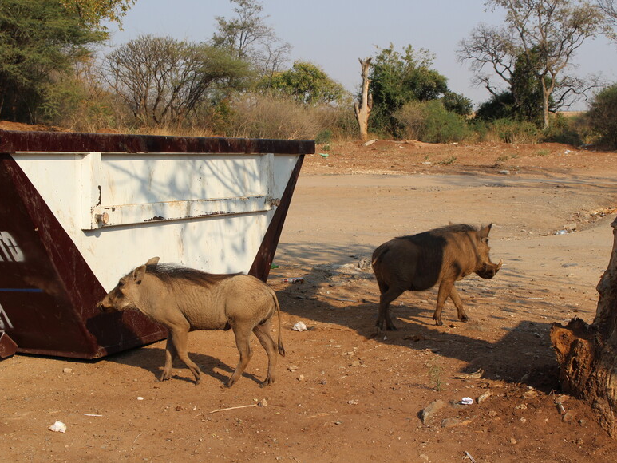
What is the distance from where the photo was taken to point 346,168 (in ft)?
78.3

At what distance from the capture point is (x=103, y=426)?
4.23 meters

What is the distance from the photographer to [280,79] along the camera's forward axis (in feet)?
134

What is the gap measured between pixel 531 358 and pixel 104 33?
19.7 m

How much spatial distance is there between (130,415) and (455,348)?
2.60 meters

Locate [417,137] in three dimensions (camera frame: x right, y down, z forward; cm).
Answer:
(508, -435, 3316)

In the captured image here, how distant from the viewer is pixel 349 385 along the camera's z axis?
4.96 m

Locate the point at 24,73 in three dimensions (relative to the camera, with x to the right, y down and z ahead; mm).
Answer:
(-7709, -4299, 19304)

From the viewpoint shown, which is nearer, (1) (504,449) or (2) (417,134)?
(1) (504,449)

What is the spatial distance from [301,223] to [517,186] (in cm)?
767

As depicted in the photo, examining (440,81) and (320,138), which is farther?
(440,81)

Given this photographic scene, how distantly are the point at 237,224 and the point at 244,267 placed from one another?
44 centimetres

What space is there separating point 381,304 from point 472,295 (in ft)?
6.30

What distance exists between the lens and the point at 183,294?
512 centimetres

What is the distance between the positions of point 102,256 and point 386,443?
253 centimetres

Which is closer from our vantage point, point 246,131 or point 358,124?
point 246,131

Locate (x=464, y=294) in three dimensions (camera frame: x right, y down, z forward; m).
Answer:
(1.72, 0.70, 7.85)

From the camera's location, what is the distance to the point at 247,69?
3114 centimetres

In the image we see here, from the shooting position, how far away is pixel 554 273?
28.7 ft

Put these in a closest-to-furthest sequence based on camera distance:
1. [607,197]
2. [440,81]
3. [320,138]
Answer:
1. [607,197]
2. [320,138]
3. [440,81]

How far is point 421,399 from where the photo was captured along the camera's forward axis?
181 inches

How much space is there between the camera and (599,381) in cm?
408

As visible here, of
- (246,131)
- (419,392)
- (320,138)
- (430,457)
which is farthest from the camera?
(320,138)
